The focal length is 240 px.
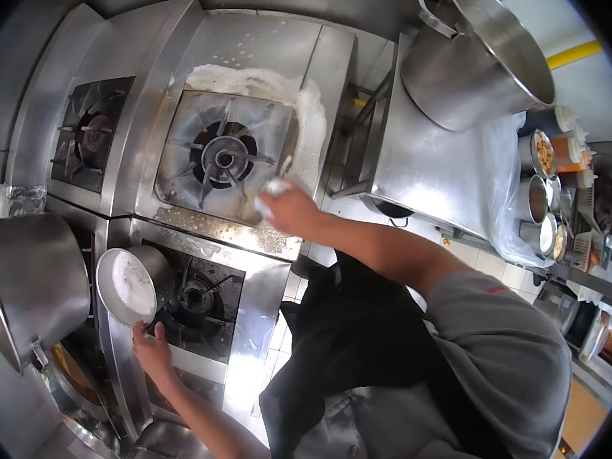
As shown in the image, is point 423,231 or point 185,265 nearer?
point 185,265

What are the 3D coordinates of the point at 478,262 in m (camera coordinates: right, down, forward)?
(1.082, 0.198, 1.176)

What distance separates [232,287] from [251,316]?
0.300ft

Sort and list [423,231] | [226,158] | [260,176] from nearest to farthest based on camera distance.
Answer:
1. [260,176]
2. [226,158]
3. [423,231]

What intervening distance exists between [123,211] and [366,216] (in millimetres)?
1081

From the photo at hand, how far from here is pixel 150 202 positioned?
511 mm

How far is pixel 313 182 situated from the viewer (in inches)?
20.53

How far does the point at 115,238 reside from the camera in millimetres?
478

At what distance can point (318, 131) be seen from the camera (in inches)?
19.90

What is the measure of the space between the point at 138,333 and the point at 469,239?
1267 millimetres

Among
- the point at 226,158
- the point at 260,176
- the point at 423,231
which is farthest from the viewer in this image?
the point at 423,231

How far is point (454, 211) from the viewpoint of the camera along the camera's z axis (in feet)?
1.450

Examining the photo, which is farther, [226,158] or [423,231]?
[423,231]

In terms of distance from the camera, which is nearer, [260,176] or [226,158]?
[260,176]

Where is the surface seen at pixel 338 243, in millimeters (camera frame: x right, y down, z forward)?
(56, 24, 411)

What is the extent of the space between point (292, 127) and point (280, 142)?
0.047m

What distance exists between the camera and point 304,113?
504 mm

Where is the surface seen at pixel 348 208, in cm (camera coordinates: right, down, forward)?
(22.1, -11.0, 122.4)

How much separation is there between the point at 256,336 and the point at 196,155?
1.663 ft

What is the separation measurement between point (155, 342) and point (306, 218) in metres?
0.398

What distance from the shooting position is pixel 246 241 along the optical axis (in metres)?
0.535

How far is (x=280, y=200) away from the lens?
1.483 feet

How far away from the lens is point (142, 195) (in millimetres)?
508
